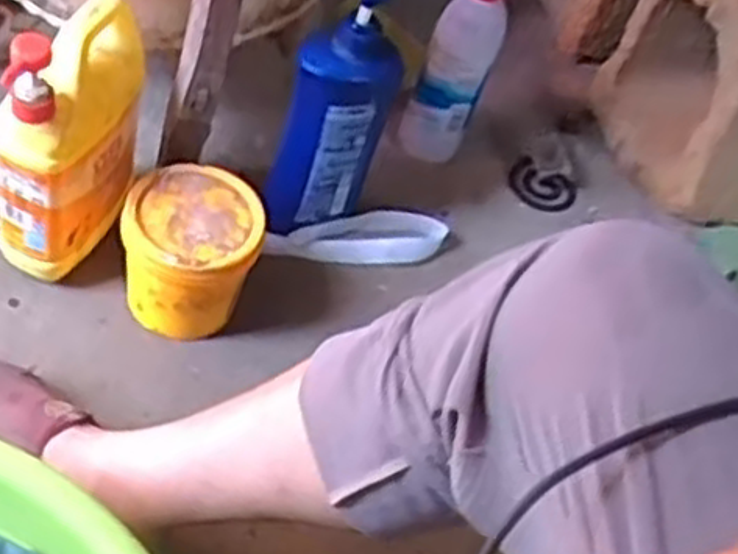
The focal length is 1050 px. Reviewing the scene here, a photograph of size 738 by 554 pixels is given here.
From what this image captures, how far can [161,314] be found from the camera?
0.85 meters

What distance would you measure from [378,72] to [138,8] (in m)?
0.20

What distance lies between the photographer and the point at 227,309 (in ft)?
2.81

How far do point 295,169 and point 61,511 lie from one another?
423mm

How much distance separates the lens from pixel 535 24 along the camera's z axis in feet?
3.86

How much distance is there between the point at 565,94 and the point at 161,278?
523 mm

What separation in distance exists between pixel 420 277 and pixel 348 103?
0.651 ft

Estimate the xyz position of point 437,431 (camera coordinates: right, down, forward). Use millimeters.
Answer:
(30, 78, 539)

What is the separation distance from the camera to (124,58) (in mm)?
814

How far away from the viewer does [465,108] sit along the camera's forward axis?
3.315ft

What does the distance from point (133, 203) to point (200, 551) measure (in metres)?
0.28

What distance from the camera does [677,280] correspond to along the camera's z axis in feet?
1.66

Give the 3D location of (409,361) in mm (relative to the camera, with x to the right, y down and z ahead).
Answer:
(16, 43, 545)

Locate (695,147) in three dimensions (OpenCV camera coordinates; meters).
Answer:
(0.270, -0.109, 1.006)

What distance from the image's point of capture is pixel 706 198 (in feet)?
3.47

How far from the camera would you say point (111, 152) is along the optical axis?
0.84m

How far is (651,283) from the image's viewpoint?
49.6 cm

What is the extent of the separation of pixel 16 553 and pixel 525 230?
63.6 cm
